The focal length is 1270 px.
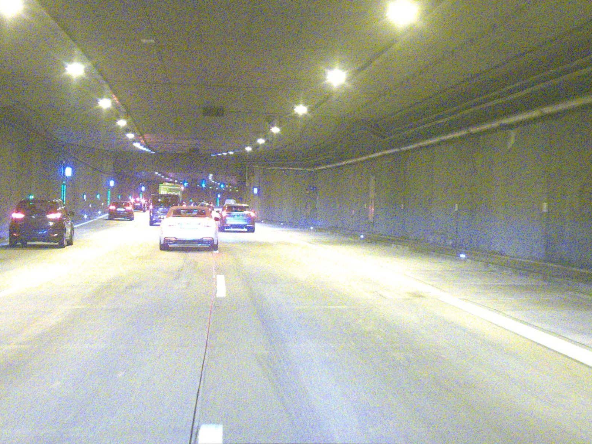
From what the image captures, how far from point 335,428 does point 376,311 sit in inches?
350

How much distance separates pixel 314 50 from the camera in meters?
29.0

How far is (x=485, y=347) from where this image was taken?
13160 millimetres

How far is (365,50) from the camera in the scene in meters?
28.6

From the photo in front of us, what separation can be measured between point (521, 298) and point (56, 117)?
4641cm

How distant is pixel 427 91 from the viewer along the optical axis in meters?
38.1

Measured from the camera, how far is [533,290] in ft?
71.1

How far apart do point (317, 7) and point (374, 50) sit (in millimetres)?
6306

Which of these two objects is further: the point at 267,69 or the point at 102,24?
the point at 267,69

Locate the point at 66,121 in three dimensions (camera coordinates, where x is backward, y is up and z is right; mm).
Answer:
(-64945, 5101, -11775)

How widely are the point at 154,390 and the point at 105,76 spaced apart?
28.4 meters

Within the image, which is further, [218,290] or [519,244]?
[519,244]

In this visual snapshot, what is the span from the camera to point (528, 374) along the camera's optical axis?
1129 cm

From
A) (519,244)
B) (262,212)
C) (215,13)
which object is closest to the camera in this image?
(215,13)

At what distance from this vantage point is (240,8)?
23102 millimetres

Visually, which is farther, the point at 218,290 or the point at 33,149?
the point at 33,149

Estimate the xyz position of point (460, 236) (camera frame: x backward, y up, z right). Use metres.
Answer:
(-40.01, -0.46, 5.17)

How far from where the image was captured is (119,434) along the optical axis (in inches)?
325

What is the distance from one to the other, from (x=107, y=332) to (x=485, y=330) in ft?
14.6

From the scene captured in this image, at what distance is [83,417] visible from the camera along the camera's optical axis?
890cm

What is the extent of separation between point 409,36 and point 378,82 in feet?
33.0

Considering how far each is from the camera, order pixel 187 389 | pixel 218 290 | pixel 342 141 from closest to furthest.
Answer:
pixel 187 389, pixel 218 290, pixel 342 141

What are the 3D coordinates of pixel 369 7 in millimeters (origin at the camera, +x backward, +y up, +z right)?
(-22330, 3757, 1293)
